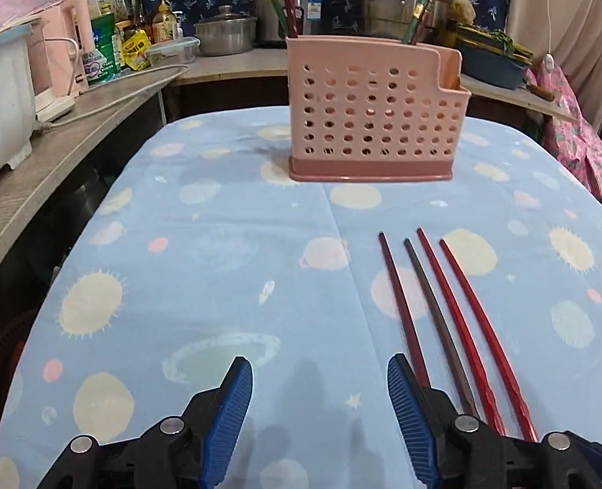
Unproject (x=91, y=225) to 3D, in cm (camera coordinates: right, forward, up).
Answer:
(-22.2, 29.5, 2.5)

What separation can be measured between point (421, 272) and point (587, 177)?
1.023m

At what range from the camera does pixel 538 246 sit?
0.848ft

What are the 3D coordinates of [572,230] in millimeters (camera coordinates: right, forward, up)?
(309, 279, 25)

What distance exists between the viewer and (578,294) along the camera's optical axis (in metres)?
0.213

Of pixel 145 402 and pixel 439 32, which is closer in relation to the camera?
pixel 145 402

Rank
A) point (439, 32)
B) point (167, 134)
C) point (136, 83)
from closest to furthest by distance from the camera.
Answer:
point (167, 134), point (136, 83), point (439, 32)

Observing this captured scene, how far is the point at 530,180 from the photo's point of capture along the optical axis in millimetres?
357

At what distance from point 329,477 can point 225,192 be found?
26.9 cm

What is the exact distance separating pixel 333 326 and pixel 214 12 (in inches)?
51.64

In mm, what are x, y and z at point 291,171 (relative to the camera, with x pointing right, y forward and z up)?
(-10, 343, 78)

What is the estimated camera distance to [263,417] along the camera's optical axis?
0.160m

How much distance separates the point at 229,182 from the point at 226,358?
204mm

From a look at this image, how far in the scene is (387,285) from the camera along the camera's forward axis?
228 millimetres

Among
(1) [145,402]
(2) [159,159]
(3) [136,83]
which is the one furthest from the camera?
(3) [136,83]

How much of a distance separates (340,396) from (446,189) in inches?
9.97

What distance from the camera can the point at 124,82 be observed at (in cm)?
55.7

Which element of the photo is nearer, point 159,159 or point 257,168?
point 257,168

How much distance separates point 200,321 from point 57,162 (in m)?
0.261

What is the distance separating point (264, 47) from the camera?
0.889 m

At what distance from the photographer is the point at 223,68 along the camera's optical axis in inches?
26.31

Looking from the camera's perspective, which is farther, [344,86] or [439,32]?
[439,32]

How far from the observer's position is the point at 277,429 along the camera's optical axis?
0.155 m
